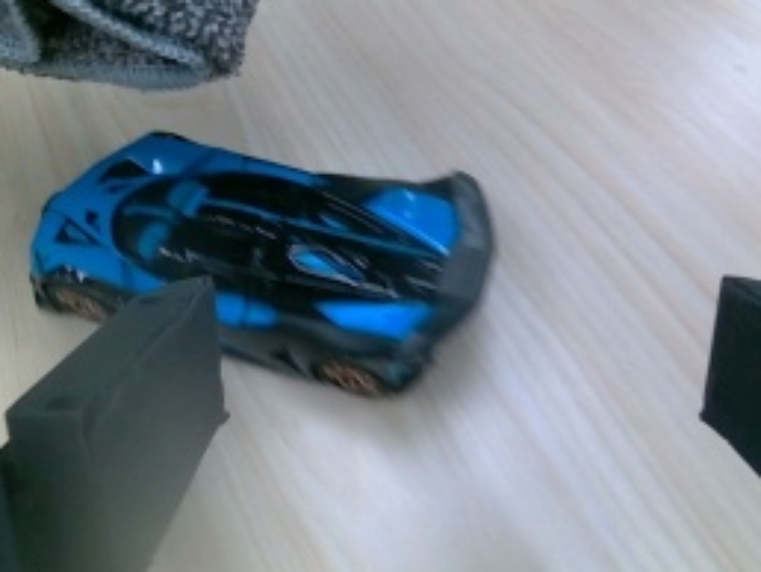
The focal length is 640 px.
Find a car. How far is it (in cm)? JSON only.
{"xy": [343, 257], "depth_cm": 18.9}
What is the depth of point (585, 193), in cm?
24.0
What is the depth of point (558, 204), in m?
0.24
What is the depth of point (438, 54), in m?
0.29
